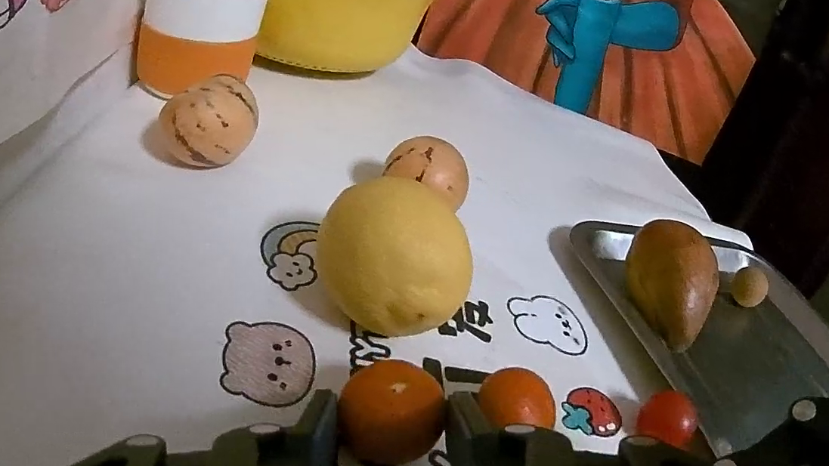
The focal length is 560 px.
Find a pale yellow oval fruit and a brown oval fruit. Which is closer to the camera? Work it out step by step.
Pale yellow oval fruit: pixel (392, 249), depth ≈ 18.5 cm
Brown oval fruit: pixel (669, 263), depth ≈ 25.1 cm
Comparison: 18.5 < 25.1
Answer: pale yellow oval fruit
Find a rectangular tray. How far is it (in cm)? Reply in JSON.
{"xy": [762, 359], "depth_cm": 27.8}
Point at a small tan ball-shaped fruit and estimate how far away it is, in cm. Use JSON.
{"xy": [211, 120], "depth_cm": 24.6}
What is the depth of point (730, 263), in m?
0.36
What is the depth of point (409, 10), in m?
0.40
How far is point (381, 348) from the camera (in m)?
0.21
